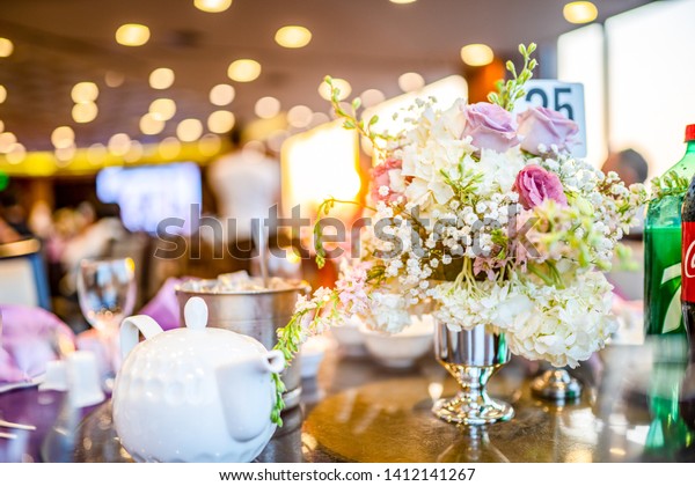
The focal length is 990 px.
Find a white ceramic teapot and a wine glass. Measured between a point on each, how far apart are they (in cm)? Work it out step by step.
White ceramic teapot: pixel (194, 391), depth ≈ 95.2 cm
Wine glass: pixel (107, 303), depth ≈ 144.0 cm
Gap in the image plane ≈ 20.9 cm
Depth gap = 144.0 - 95.2 = 48.8 cm
Total distance = √(gap in the image plane² + depth gap²) = √(20.9² + 48.8²) = 53.1 cm
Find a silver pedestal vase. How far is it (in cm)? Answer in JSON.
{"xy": [472, 374], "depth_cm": 119.2}
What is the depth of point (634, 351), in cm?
145.4
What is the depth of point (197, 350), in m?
0.966
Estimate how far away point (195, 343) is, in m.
0.974
